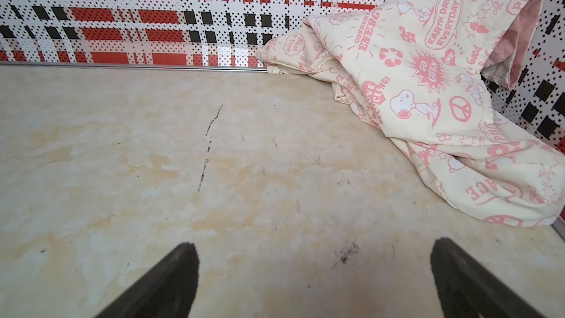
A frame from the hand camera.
sideways offset of the jacket at [432, 97] from fingertips ... 13.9 centimetres right
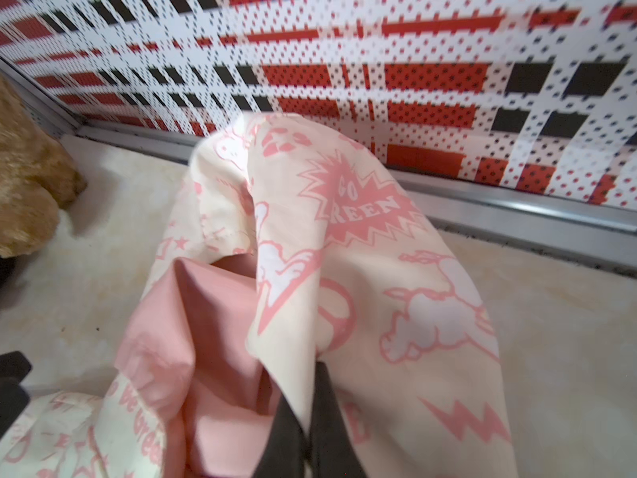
sideways offset of the teddy bear at [3, 165] from fingertips ... 35.1 centimetres left
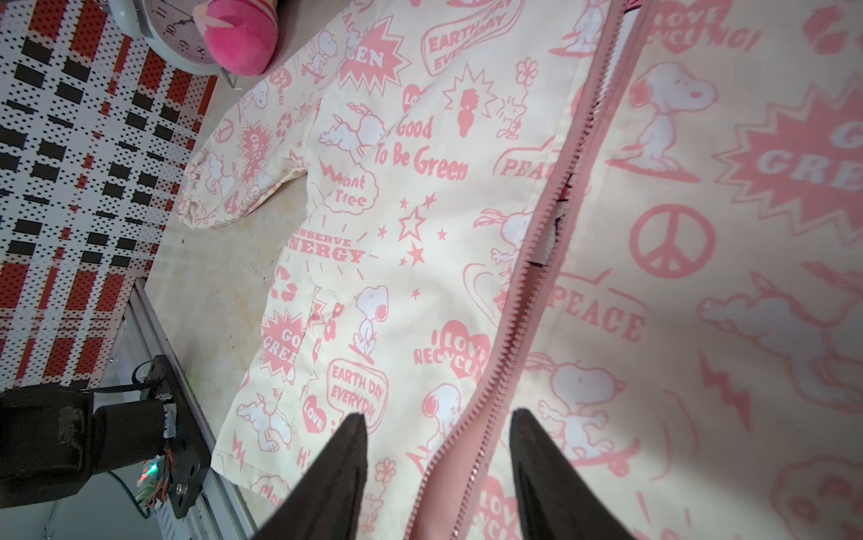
sideways offset of the zipper at [527, 263] from fingertips ... 4.8 centimetres right
